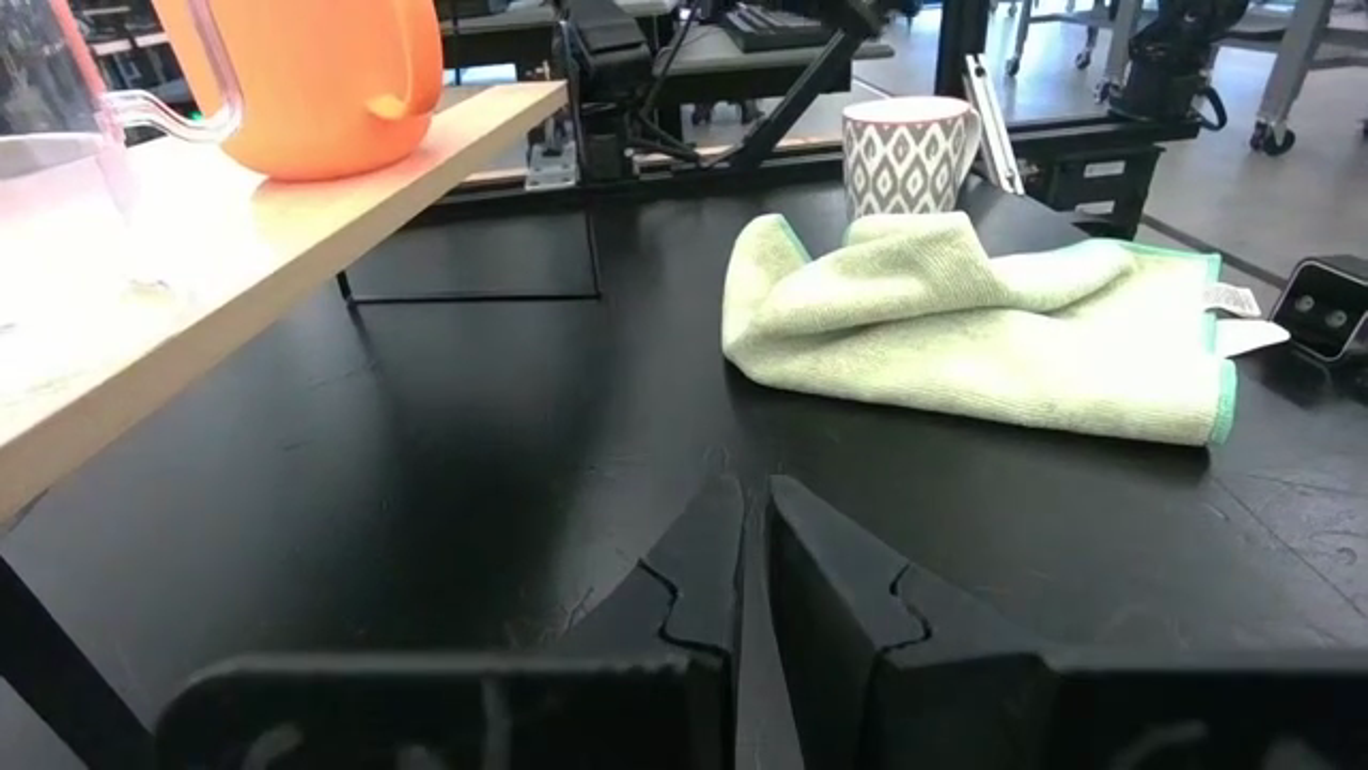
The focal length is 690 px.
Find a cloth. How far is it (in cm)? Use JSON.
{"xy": [973, 321], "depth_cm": 36.7}
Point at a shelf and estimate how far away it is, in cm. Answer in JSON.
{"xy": [238, 257], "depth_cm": 20.4}
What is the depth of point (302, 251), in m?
0.204
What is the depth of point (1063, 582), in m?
0.263
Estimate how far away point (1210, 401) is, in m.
0.311
